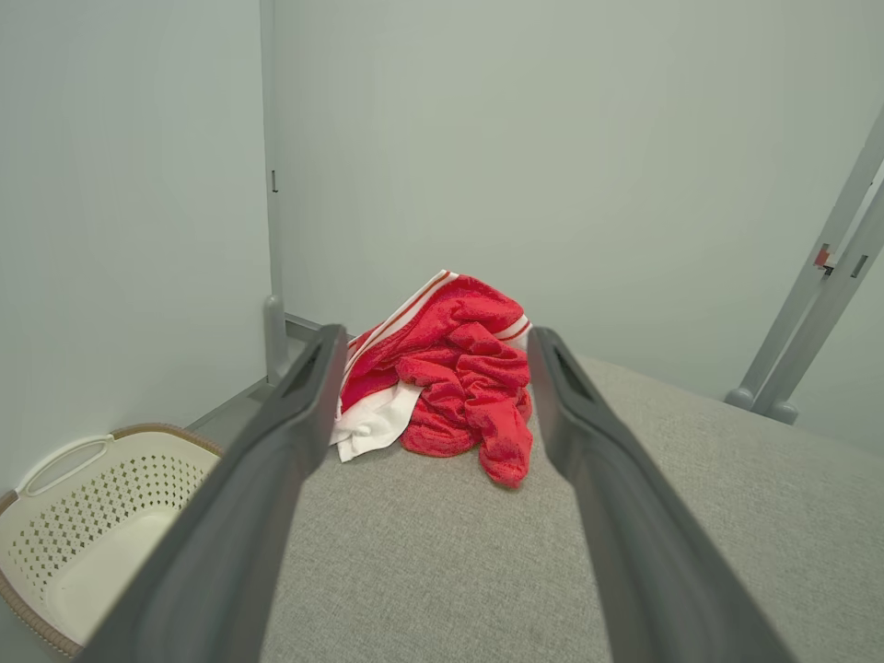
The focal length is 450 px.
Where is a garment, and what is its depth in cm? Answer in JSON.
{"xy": [436, 366], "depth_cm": 37.2}
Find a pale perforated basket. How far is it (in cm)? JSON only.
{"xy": [73, 530], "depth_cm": 56.7}
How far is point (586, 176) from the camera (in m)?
0.730
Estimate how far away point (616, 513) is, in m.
0.066
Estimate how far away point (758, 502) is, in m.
0.344
